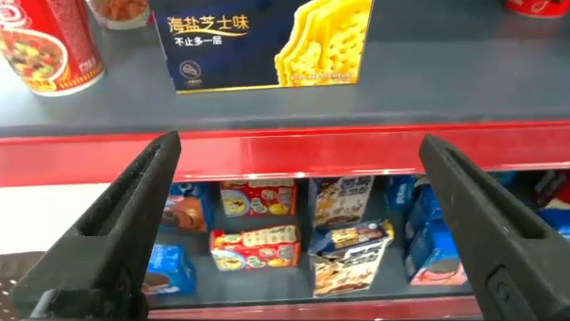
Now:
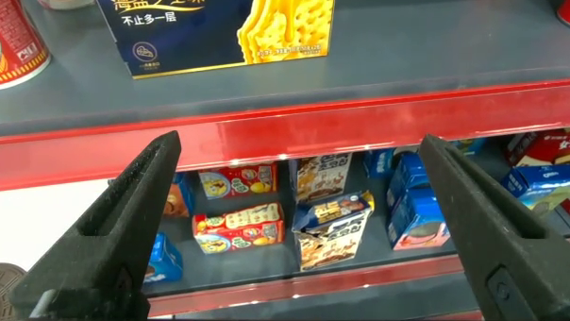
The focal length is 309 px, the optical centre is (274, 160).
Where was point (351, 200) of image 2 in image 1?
[369, 228]
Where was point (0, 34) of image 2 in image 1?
[69, 48]
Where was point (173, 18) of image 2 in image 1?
[219, 41]
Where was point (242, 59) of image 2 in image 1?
[276, 82]
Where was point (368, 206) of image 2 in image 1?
[386, 235]
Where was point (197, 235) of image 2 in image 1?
[214, 250]
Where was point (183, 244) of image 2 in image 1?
[199, 259]
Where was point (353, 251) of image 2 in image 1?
[368, 281]
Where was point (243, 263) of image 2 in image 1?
[256, 284]
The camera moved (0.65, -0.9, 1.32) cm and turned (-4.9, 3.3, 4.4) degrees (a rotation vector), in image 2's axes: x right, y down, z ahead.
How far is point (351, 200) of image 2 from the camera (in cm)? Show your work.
Match in image 1: (369, 228)
Lens distortion: small
Without the rotation = (369, 228) rotated by (4.9, -3.3, -4.4) degrees = (352, 193)
Disparity in y = 193 - 200 = -7 px, too small to triangulate
Depth by eye ≈ 46.4 cm
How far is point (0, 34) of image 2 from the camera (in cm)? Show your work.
Match in image 1: (69, 48)
Lens distortion: small
Without the rotation = (69, 48) rotated by (4.9, -3.3, -4.4) degrees = (25, 30)
Disparity in x = 25 - 0 = 25 px
Pixels from centre = 25 - 274 = -249 px
Depth = (focal length × move right - pixels from centre × move ahead) / disparity = (309 × 0.65 - (-249) × 1.32) / 25 = (200.85 - (-328.68)) / 25 = 529.53 / 25 = 21.2 cm
